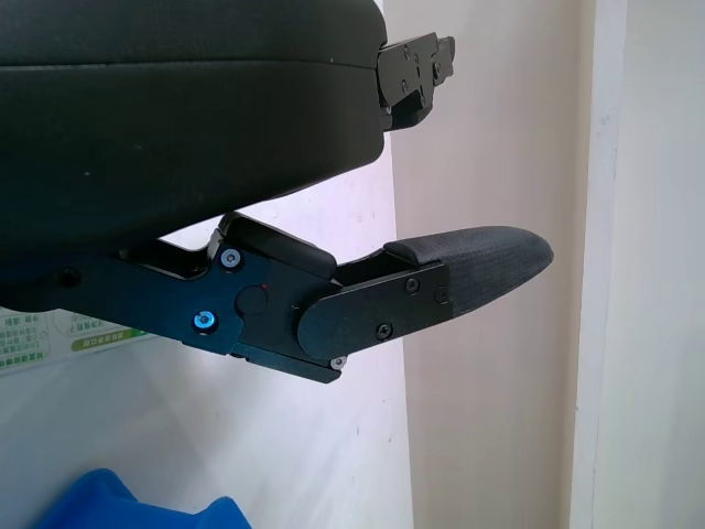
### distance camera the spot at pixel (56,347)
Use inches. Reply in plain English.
The camera is separated from the spot at pixel (56,347) by 5.7 inches.

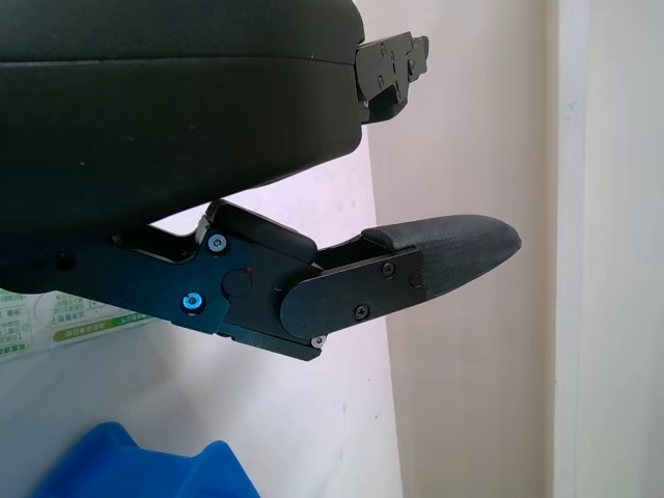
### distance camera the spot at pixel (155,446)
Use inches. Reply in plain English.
The camera is separated from the spot at pixel (155,446) by 8.6 inches.

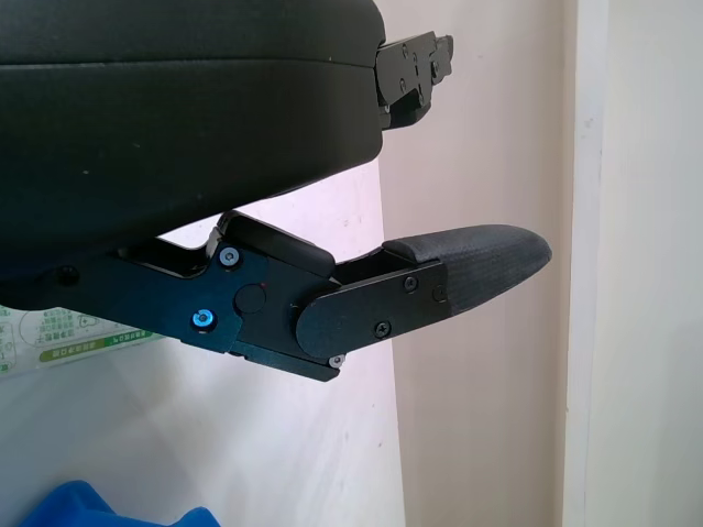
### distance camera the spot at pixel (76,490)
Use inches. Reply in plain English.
The camera is separated from the spot at pixel (76,490) by 6.8 inches.

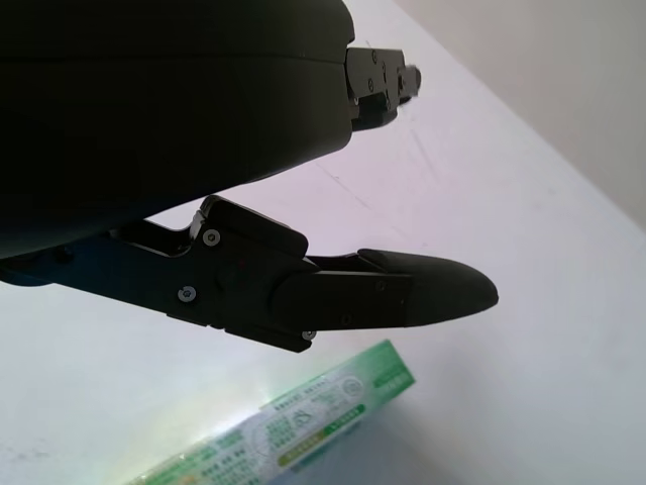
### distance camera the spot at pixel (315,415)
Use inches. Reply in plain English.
The camera is separated from the spot at pixel (315,415) by 7.1 inches.

